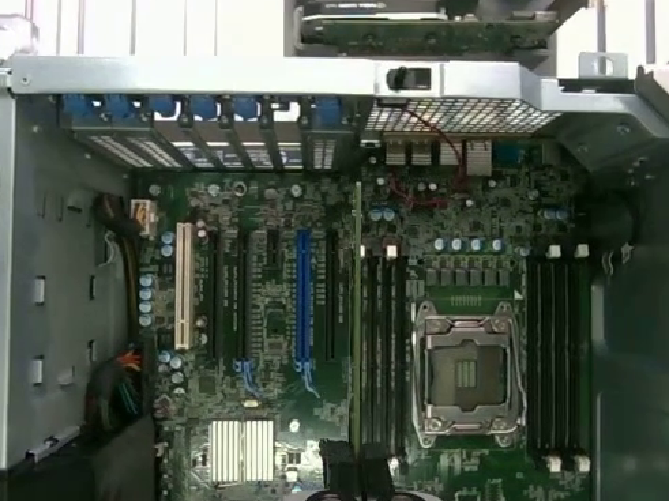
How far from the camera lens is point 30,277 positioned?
0.814ft

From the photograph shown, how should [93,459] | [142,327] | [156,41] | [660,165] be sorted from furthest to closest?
[156,41] → [142,327] → [660,165] → [93,459]

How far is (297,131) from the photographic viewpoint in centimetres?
28.6

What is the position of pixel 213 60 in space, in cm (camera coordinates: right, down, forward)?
(-5.3, -8.3, 23.3)

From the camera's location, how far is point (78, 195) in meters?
0.298

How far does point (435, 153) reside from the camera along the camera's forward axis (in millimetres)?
370

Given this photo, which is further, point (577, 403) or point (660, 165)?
point (577, 403)

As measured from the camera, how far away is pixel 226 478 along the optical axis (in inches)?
14.36

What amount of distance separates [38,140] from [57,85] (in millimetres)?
36

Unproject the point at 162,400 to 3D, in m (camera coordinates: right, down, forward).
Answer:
(-0.119, 0.104, 0.367)

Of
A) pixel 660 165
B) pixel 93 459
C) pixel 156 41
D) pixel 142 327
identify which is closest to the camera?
pixel 93 459

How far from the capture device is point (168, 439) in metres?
0.371

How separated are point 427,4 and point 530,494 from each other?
13.38 inches

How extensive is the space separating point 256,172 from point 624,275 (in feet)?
0.850

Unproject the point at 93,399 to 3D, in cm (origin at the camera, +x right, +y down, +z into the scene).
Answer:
(-13.9, 8.6, 30.4)

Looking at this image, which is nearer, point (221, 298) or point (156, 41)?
point (221, 298)

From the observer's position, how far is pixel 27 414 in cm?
24.4

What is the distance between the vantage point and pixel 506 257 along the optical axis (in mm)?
387

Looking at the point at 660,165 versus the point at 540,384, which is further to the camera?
the point at 540,384

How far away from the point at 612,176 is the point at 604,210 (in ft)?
0.100

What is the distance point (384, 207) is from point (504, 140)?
9.3 centimetres

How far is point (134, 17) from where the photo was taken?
1.322ft

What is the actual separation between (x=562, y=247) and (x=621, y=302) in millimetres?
53
